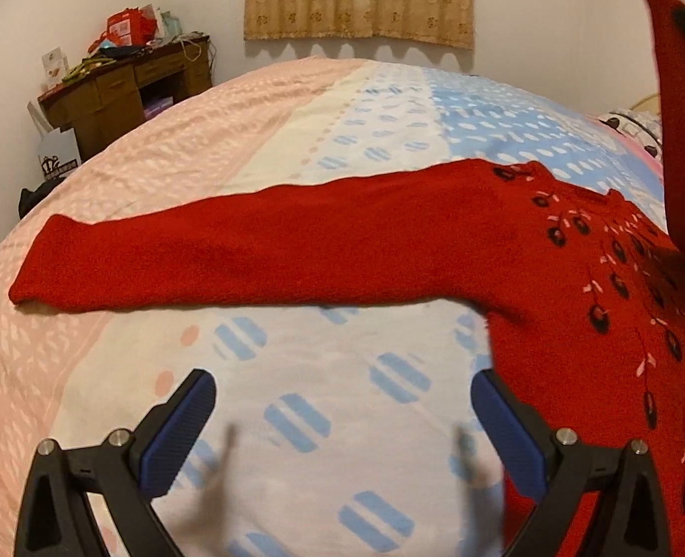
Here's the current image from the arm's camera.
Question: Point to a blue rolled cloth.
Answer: no blue rolled cloth in this image

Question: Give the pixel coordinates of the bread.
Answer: not in the image

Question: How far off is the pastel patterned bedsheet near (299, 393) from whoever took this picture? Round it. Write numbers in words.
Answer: fourteen centimetres

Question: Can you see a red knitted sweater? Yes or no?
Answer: yes

